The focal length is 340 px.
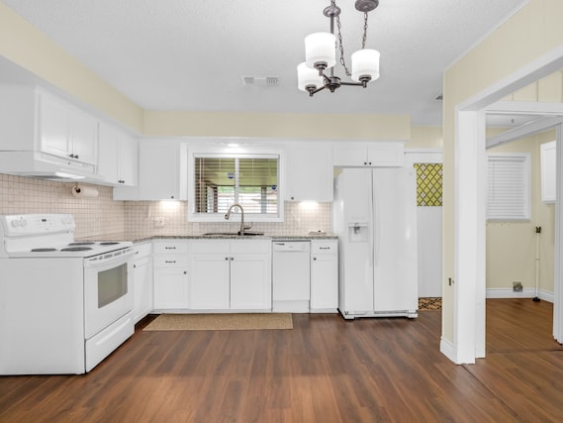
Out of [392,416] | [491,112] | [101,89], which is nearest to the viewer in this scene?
[392,416]

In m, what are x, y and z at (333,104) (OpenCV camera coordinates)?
(0.63, -1.28, 4.03)

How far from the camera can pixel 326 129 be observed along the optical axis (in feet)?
14.4

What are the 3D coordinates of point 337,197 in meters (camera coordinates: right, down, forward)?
(0.72, -0.18, 4.29)

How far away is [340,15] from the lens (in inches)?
87.8

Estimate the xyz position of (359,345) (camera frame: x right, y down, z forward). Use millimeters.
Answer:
(739, 1258, 3156)

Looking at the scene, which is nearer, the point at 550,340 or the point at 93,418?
the point at 93,418

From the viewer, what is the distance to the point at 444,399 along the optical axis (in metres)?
2.21

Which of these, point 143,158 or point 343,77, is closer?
point 343,77

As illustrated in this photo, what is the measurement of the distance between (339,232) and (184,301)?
81.8 inches

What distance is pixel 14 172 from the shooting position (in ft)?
8.89

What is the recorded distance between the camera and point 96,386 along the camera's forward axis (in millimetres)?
2461

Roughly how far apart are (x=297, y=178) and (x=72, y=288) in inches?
108

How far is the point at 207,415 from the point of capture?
6.82 feet

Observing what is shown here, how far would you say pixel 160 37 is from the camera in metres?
2.57

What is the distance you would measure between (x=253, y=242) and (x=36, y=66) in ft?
8.52

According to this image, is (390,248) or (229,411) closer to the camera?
(229,411)

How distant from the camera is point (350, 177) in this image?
3.93m

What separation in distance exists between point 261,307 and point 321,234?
118 cm

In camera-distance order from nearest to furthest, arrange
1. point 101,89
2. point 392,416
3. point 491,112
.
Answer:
1. point 392,416
2. point 491,112
3. point 101,89

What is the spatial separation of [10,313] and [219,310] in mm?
2052

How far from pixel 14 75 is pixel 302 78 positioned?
2061mm

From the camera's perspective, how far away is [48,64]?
2629mm
